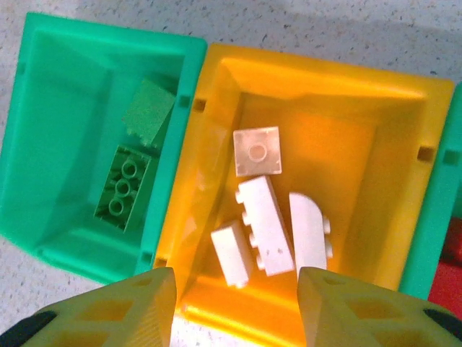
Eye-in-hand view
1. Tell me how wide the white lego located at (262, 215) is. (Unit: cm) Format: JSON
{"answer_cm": 2.1}
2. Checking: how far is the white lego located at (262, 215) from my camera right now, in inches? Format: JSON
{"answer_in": 7.4}
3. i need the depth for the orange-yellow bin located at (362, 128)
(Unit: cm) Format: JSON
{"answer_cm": 20.3}
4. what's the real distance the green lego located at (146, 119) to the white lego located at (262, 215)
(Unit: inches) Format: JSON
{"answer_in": 4.2}
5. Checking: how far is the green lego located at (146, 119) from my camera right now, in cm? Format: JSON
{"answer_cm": 20.5}
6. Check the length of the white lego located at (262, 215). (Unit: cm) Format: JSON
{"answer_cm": 6.4}
